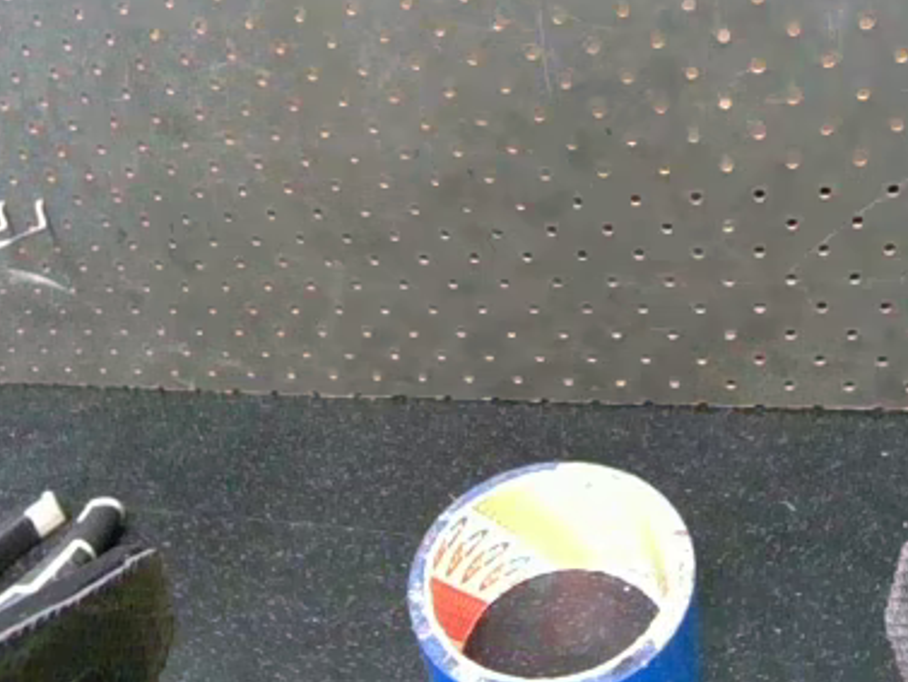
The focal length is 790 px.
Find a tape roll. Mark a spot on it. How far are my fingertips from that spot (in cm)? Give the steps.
Where the fingertips would meet: at (533, 558), depth ≈ 9.9 cm
Tape roll: at (559, 521), depth ≈ 27.9 cm
Ahead = object depth − fingertip depth = 27.9 − 9.9 = 18.0 cm
Right of the fingertips ≈ 1.0 cm
Down from the fingertips ≈ 4.2 cm
Total distance = √(ahead² + right² + down²) = √(18.0² + 1.0² + 4.2²) = 18.5 cm
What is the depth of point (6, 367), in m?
0.492
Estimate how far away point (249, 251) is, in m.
0.409
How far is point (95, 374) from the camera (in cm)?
47.5
